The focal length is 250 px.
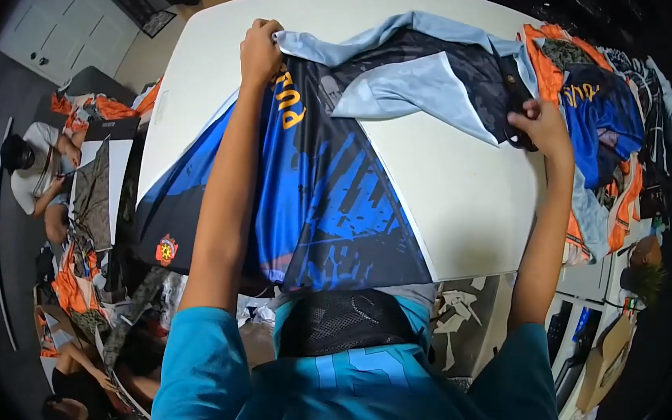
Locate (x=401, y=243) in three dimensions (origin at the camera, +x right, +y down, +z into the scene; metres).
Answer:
(0.083, 0.043, 0.306)

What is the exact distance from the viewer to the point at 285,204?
12.64 inches

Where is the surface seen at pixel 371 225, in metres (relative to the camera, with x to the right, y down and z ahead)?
(0.046, 0.020, 0.312)

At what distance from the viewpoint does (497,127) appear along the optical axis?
315 mm

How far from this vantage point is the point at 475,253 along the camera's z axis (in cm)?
29.5

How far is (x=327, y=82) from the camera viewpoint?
1.030 ft

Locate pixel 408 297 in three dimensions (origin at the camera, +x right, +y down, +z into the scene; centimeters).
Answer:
(13.9, 16.7, 43.4)

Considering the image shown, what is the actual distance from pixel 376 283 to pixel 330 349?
12.1cm

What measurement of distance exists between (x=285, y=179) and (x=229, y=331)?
0.672 feet

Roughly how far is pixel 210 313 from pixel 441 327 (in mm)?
1081

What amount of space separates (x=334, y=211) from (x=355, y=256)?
0.063 metres

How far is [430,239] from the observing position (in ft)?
0.993

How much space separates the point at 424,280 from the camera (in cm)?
29.8

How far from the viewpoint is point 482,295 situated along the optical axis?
98.5 centimetres

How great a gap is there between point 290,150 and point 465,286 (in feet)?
3.371

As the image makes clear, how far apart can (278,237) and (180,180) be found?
0.637ft

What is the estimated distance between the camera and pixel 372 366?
11.85 inches

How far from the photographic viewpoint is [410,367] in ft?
0.967
